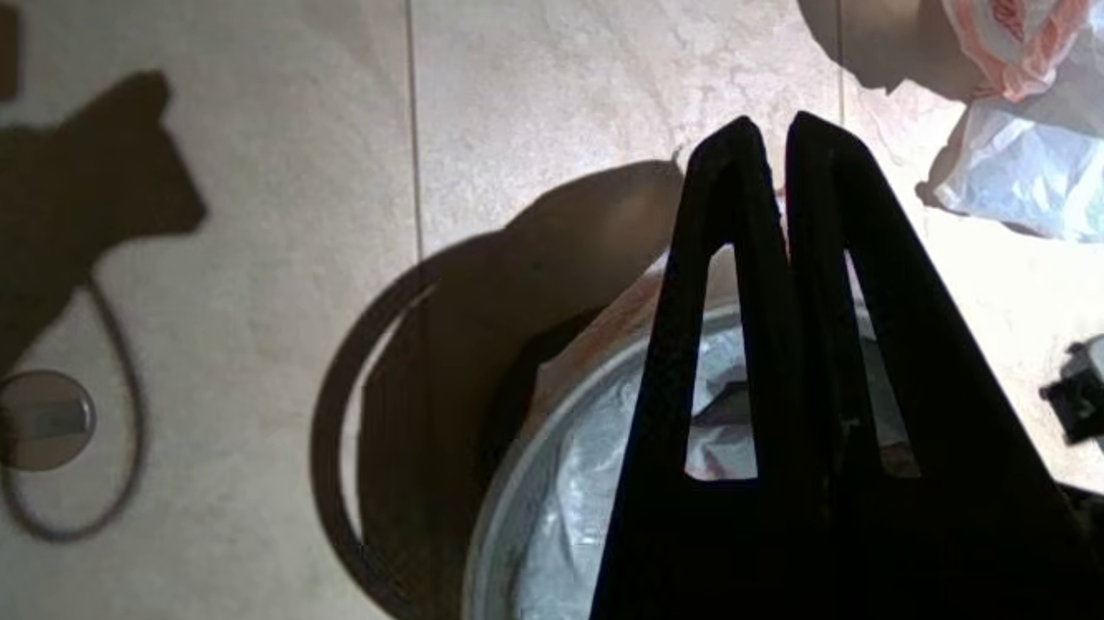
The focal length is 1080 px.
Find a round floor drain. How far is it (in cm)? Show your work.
Pixel: (35, 416)
Edges: (1, 384), (74, 457)
Size in pixels = √((74 − 1)² + (457 − 384)²) = 103 px
Actual size ≈ 6.0 cm
Distance = focal length × actual size / size in pixels = 1080 × 6.0 / 103 = 62.9 cm
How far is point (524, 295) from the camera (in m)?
0.73
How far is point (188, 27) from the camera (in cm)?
67.0
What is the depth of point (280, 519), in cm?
68.4
